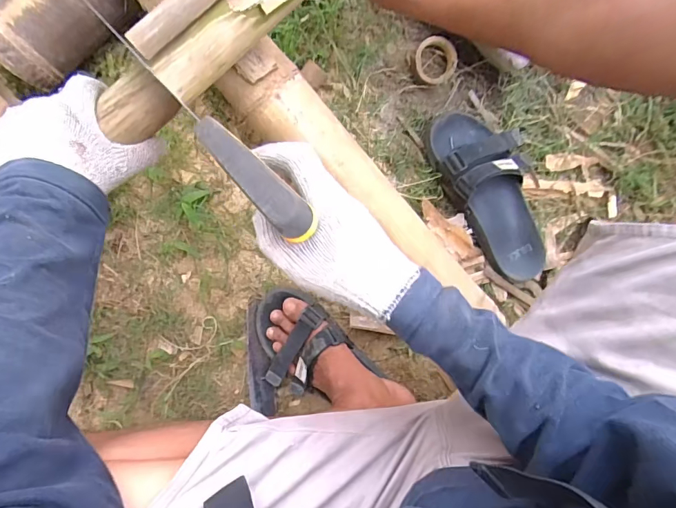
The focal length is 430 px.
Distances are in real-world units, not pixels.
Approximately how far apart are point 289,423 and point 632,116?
0.654 m

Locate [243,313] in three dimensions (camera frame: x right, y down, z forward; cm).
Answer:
(-14.5, 9.2, 66.2)

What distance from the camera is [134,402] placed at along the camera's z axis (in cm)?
66.0

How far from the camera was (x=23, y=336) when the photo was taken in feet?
1.012

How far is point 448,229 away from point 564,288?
232 millimetres

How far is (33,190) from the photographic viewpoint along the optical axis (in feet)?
1.211

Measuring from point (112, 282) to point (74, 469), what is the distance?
1.304ft

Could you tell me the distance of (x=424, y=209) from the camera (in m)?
0.631

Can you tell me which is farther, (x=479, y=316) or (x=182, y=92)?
(x=182, y=92)

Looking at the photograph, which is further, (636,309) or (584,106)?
(584,106)

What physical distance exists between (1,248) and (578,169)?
28.93 inches

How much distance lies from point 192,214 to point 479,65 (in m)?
0.491

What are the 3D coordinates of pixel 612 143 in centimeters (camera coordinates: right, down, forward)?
(42.3, -17.0, 66.0)

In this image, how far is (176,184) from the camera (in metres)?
0.628

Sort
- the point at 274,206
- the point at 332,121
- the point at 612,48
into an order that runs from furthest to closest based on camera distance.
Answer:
the point at 332,121 → the point at 612,48 → the point at 274,206

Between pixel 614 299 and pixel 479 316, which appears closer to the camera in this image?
pixel 479 316

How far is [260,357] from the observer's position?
66.1 centimetres

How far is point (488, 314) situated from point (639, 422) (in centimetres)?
10.8

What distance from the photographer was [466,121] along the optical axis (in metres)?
0.637

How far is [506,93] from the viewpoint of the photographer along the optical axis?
64.7 cm

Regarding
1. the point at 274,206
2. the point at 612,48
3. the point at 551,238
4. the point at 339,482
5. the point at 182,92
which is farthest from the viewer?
the point at 551,238

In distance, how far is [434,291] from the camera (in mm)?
315

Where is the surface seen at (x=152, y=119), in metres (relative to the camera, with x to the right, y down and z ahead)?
(-0.190, -0.137, 0.439)
